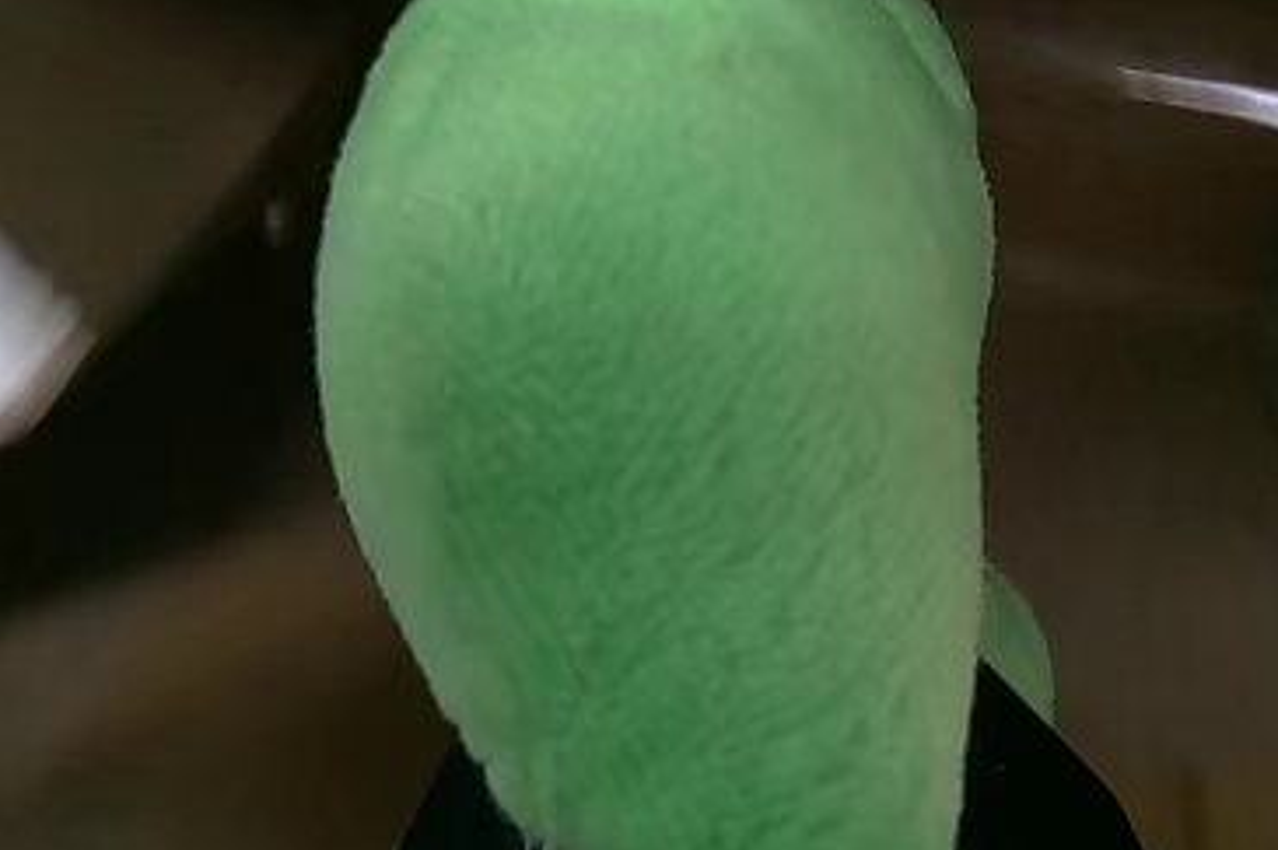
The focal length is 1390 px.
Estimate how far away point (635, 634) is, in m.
0.055
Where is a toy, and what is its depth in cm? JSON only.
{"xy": [663, 435], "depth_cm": 5.4}
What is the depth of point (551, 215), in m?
0.053
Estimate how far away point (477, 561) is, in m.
0.057
